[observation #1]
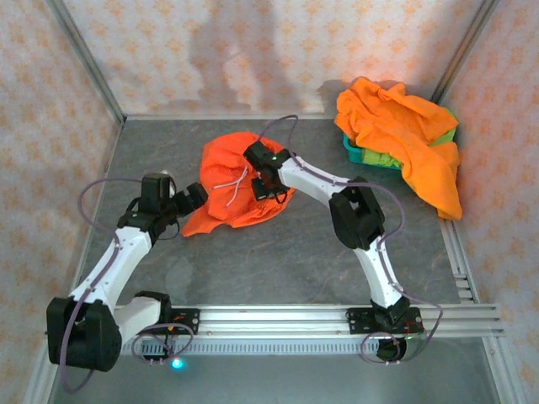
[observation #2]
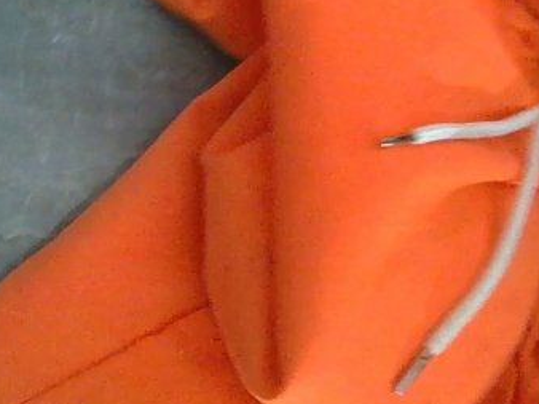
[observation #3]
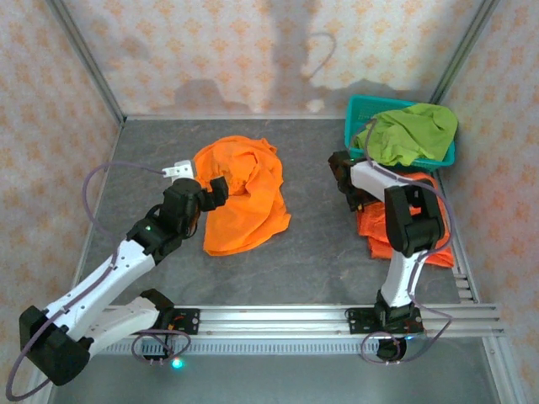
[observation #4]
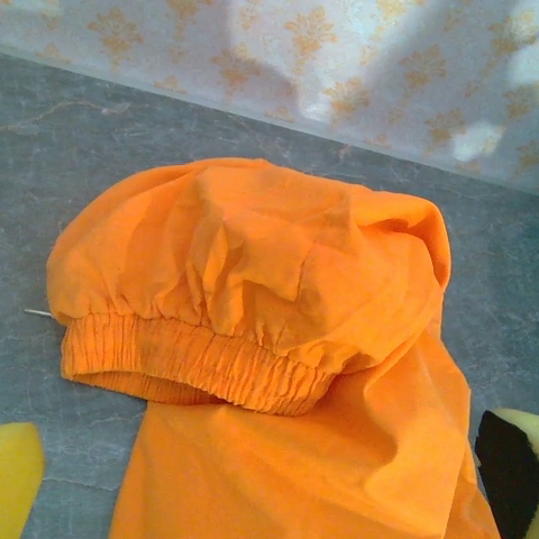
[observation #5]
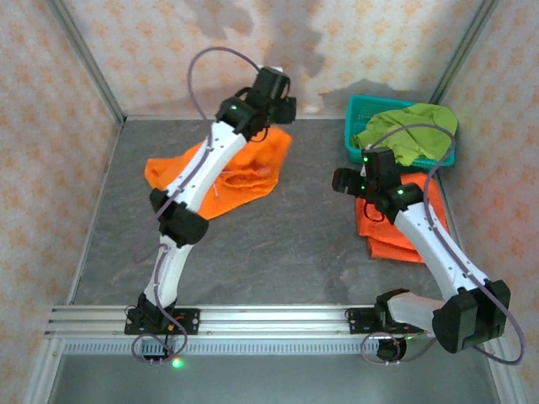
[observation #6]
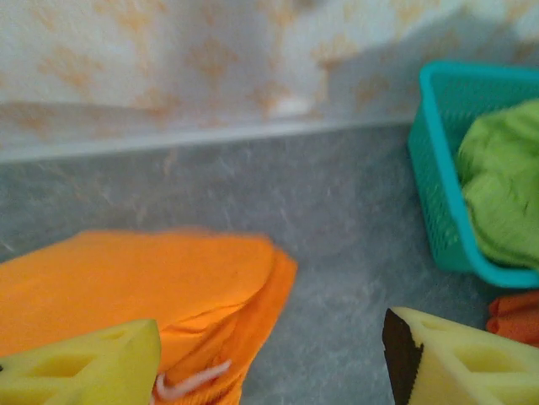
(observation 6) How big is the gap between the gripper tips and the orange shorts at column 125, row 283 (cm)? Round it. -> 26 cm
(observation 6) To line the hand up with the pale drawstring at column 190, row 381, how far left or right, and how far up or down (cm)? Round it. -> 7 cm to the left; 20 cm down
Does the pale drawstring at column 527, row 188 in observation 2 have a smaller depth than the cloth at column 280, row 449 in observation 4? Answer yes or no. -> yes
